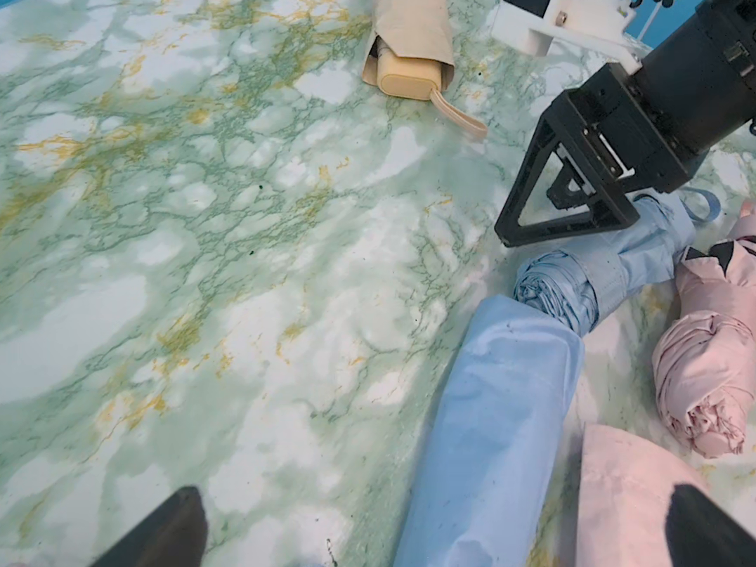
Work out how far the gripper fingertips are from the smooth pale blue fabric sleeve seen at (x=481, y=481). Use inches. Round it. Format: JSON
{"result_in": 5}
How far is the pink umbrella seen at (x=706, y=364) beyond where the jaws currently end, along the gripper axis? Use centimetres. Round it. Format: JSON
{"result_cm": 15}
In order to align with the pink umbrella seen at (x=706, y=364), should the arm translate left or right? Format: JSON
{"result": "right"}
